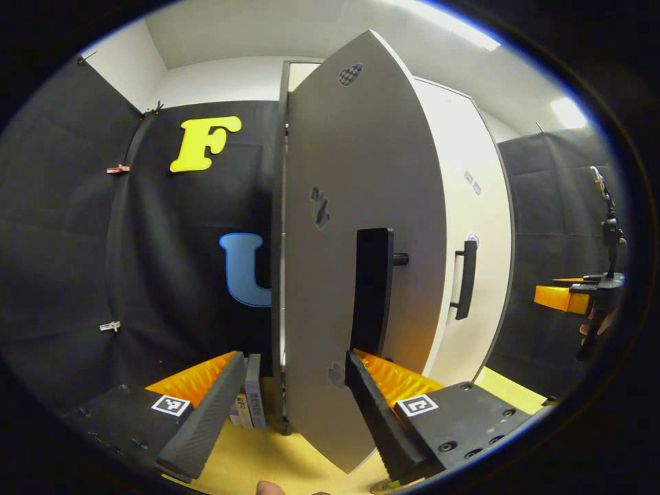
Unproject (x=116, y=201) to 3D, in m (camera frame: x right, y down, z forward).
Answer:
(-0.823, -0.217, 0.537)

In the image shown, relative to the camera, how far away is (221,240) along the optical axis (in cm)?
73.7

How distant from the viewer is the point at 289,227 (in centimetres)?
34.2

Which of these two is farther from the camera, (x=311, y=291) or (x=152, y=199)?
(x=152, y=199)

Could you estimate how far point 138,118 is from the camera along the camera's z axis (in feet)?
1.835

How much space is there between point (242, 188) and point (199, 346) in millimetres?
758

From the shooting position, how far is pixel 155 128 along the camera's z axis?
628 mm

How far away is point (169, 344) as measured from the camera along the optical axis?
0.652m

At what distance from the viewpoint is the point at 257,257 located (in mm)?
765

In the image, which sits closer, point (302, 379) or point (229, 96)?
point (302, 379)

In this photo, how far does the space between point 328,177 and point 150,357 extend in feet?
3.499

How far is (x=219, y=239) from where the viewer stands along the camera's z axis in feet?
2.416

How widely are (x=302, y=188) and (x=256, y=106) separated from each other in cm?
88.2

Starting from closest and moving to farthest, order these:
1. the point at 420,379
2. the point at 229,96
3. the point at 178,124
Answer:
the point at 420,379, the point at 178,124, the point at 229,96

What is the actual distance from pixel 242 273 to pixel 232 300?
0.418 feet

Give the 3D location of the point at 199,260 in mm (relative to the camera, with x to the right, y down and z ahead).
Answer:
(-484, 56, 712)

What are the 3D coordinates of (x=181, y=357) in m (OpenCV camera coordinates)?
(-0.617, 0.548, 0.670)

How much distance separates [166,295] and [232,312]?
0.917 feet

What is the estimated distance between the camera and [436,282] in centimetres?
13.5

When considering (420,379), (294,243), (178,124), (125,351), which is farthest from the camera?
(178,124)

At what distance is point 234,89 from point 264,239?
0.942 m

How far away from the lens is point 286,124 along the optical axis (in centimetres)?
35.0

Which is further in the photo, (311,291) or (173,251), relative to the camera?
(173,251)
